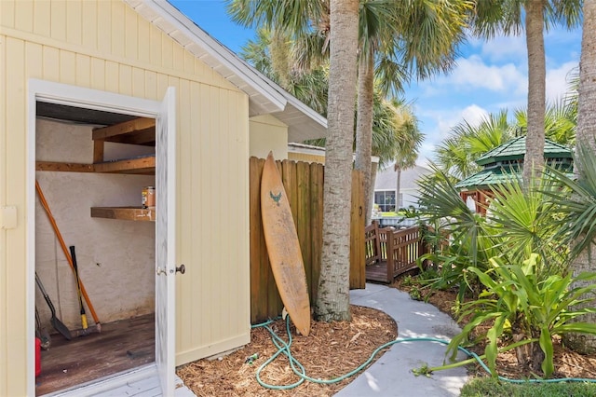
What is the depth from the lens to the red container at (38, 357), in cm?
305.6
